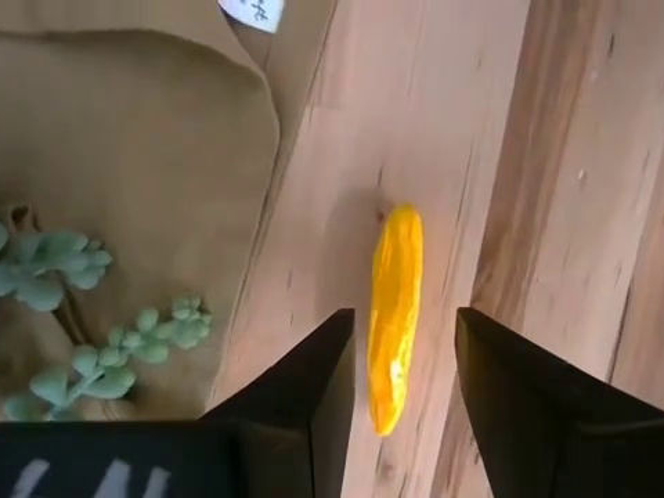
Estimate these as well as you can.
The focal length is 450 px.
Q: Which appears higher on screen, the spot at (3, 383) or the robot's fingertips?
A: the robot's fingertips
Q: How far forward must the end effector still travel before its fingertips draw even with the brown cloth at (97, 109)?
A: 3.7 cm
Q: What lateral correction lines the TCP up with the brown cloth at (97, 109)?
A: left: 8.8 cm
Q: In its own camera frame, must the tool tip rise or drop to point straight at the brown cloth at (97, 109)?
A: up
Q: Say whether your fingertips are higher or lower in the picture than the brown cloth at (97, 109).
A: lower
